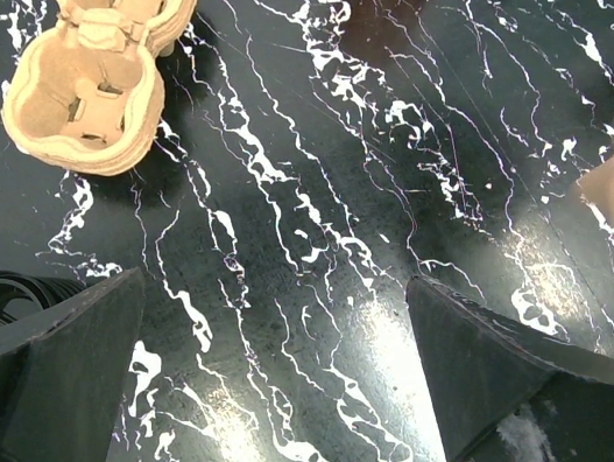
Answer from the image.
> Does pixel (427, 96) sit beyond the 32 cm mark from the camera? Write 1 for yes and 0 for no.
1
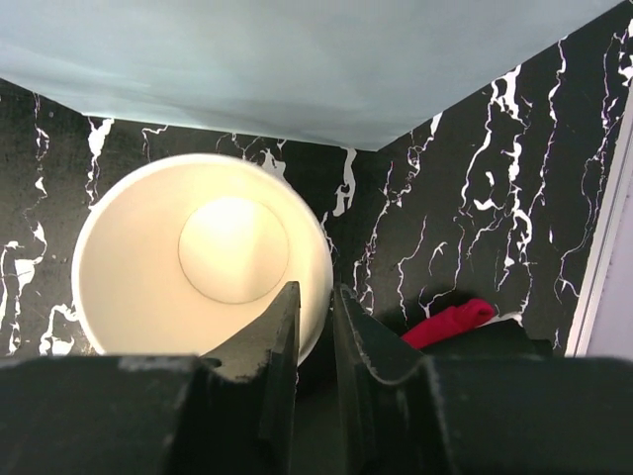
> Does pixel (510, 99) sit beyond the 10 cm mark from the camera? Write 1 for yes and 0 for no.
1
